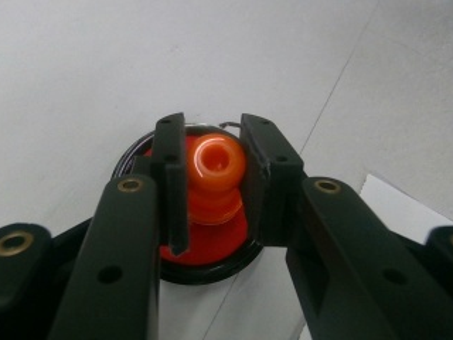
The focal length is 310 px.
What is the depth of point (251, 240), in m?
0.12
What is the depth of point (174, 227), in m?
0.08
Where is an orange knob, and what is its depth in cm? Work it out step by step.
Location: (214, 155)
Edges: (215, 133), (215, 223)
Apparent size = 223 − 133 = 90 px
Actual size ≈ 3.0 cm
Distance from the camera = focal length × actual size ÷ apparent size = 310 × 3.0 ÷ 90 = 10.3 cm
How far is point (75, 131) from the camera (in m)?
0.14
